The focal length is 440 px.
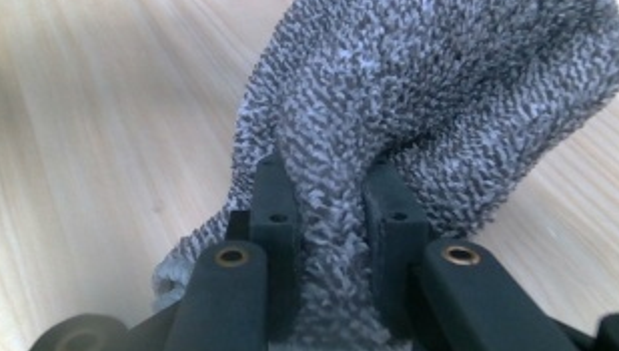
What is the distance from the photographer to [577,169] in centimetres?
18.5

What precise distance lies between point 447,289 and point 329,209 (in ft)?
0.096

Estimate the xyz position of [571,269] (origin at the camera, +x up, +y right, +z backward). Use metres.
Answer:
(-0.034, 0.096, -0.166)

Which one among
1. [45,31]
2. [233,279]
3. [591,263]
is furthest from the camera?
[45,31]

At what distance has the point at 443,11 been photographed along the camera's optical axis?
9.0cm

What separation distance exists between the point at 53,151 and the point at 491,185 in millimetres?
207

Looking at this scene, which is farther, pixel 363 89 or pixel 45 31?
pixel 45 31

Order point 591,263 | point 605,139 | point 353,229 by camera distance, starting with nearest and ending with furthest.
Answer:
point 353,229 < point 591,263 < point 605,139

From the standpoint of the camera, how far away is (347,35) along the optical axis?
9.4 cm

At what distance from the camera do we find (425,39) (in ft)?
0.294

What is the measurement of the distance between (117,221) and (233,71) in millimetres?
97

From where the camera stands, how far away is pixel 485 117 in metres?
0.097

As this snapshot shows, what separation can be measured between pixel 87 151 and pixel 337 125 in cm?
16.8

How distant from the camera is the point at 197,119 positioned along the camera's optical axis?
0.215 meters

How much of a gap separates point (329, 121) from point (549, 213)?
128 mm

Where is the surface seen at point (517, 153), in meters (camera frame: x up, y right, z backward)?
(0.005, 0.044, -0.095)

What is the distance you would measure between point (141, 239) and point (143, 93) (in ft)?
0.277

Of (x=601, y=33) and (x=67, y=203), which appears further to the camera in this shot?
(x=67, y=203)

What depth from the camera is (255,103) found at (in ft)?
0.362

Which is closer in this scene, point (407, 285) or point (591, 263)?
point (407, 285)

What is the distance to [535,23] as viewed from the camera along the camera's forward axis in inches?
3.66

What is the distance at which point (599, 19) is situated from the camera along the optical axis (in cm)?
9.4

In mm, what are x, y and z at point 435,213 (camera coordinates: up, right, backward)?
(-8, 27, -95)
